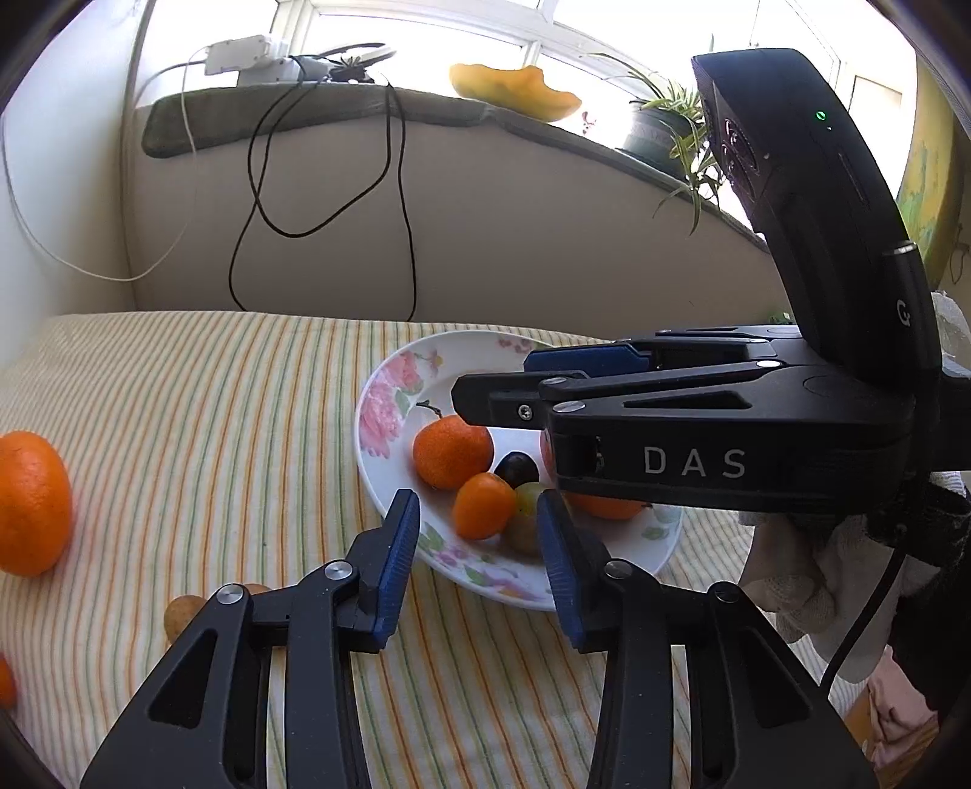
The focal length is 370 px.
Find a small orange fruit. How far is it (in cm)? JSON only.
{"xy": [483, 508], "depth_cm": 14.2}
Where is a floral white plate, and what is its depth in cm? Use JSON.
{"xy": [419, 371], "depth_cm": 20.6}
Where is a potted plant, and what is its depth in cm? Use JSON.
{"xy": [675, 135], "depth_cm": 30.8}
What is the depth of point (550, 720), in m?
0.106
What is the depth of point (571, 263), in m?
0.485
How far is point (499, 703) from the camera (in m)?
0.110
